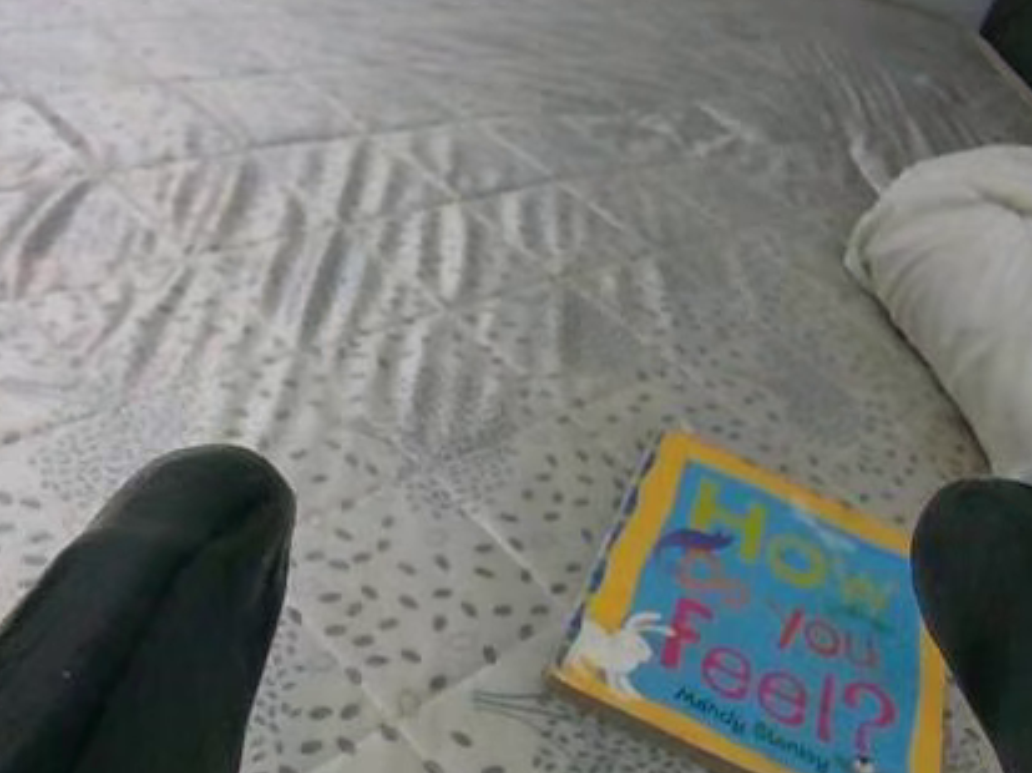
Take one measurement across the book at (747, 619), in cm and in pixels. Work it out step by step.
Actual span ≈ 17.3 cm
Edge pixels: (601, 553), (943, 709)
Apparent span = sqrt((943 - 601)^2 + (709 - 553)^2) = 376 px
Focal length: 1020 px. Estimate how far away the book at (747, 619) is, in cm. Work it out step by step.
Distance from the camera = focal length * actual span / apparent span = 1020 * 17.3 / 376 = 46.9 cm
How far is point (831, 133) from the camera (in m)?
1.021
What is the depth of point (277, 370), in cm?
52.7
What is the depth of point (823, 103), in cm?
108.2
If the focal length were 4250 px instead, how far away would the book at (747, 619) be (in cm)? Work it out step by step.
Distance from the camera = focal length * actual span / apparent span = 4250 * 17.3 / 376 = 195.5 cm
